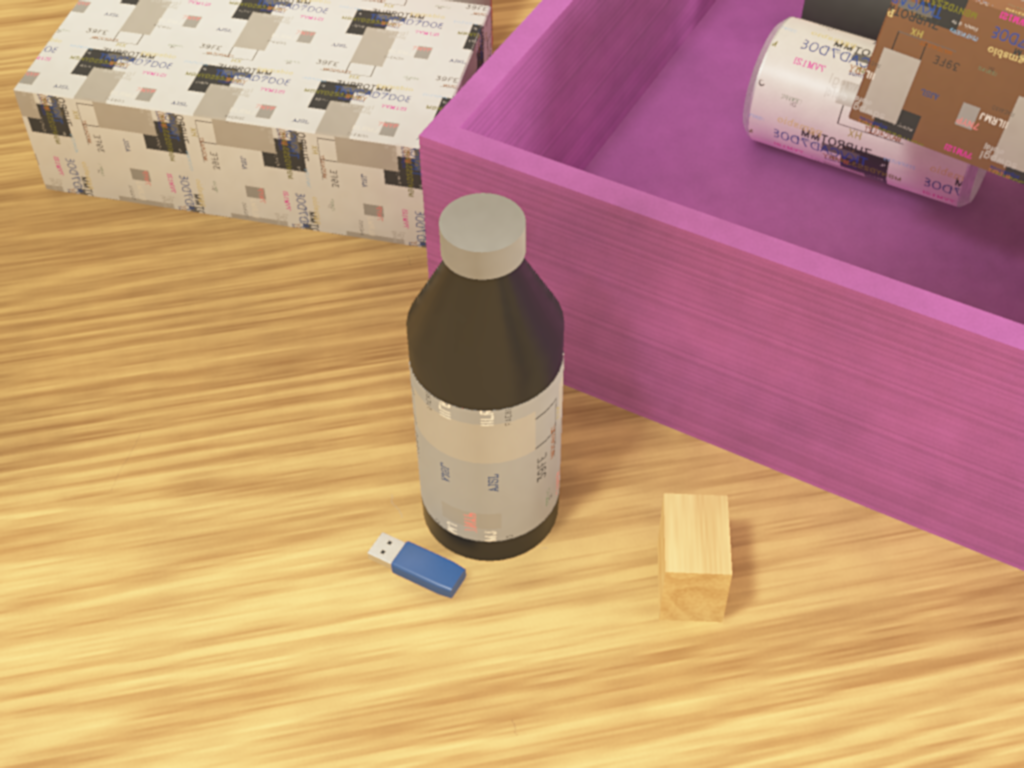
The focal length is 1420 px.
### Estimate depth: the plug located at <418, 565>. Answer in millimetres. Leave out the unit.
588

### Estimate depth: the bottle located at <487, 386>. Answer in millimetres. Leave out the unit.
513

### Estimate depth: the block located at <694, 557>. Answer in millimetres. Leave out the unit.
557

